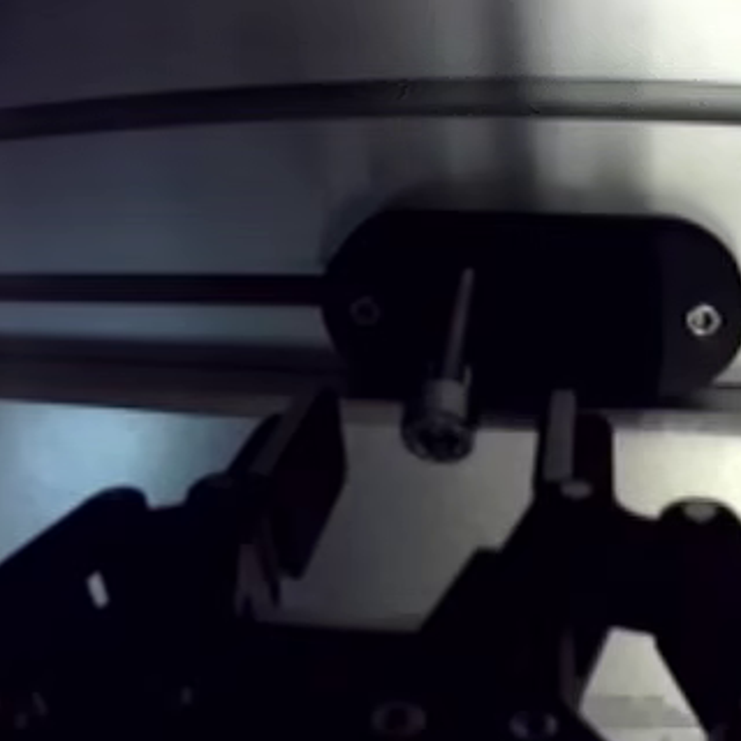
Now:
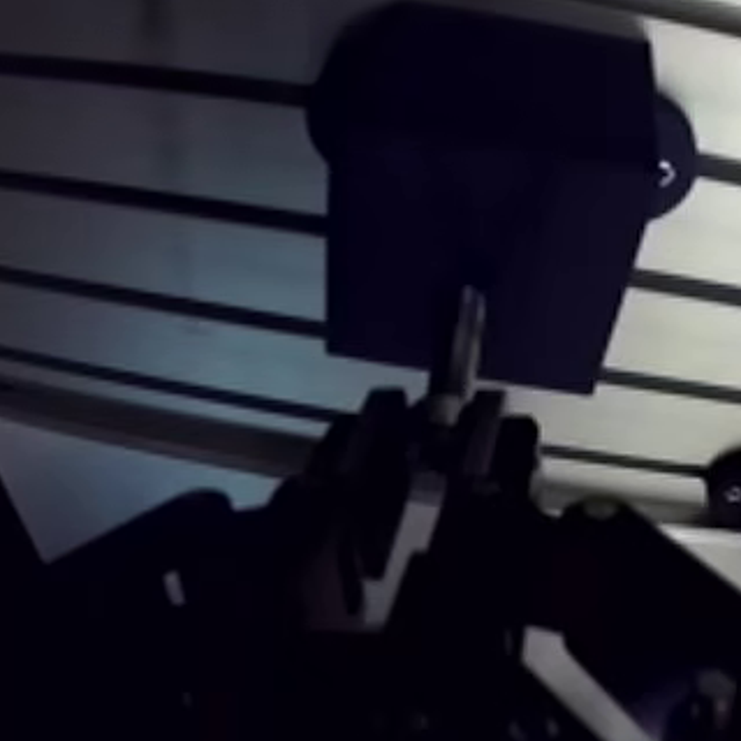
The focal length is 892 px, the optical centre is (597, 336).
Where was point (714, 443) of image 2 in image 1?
[318, 216]
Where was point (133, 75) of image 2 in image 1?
out of view
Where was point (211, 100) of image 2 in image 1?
out of view
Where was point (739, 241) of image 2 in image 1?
out of view
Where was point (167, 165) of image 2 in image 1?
out of view
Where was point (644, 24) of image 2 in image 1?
out of view
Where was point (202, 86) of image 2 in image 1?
out of view
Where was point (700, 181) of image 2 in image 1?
out of view
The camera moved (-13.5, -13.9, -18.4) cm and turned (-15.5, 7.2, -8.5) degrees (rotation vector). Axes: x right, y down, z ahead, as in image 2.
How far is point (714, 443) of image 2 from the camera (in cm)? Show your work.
Same point in image 1: (318, 216)
Lens distortion: too large to triangulate
Estimated depth ~ 36.7 cm
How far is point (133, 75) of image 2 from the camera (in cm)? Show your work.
Same point in image 1: out of view, so can't triangulate
Estimated depth ~ 24.9 cm
